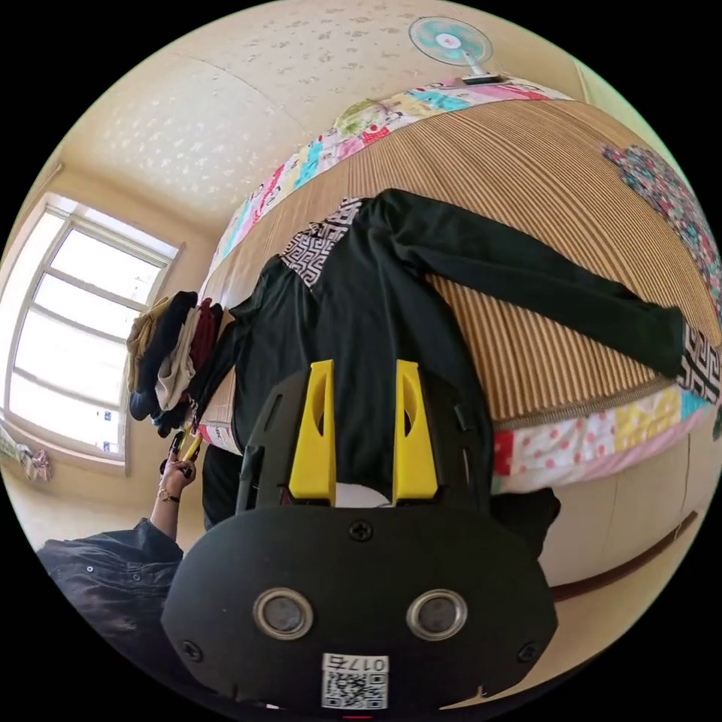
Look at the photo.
**Camera distance of the spot at (x=341, y=204)? (in mm) Roughly is fine.**
402

**Is the spot at (x=519, y=380) more in the foreground than the spot at (x=171, y=354)? Reply YES or NO.**
YES

**Estimate the camera's range to the spot at (x=548, y=380). (in mm) Roughly is fine.**
156

**What's farther from the viewpoint: the spot at (x=535, y=456) or the spot at (x=446, y=291)?**
spot at (x=446, y=291)

**Tell me how far into the scene the spot at (x=355, y=449) sits, measured from the camera. (in mm) Roughly is fine.**
238

**Between the spot at (x=535, y=456) and the spot at (x=171, y=354), how far is it? (in mm) Roughly is fine.**
835

**how far away is the spot at (x=341, y=204) from the spot at (x=519, y=380)
(in mm) Roughly is fine.**
493

**Estimate the real-world distance between the spot at (x=548, y=380) and the spot at (x=355, y=449). (in mm) Roughly is fine.**
221

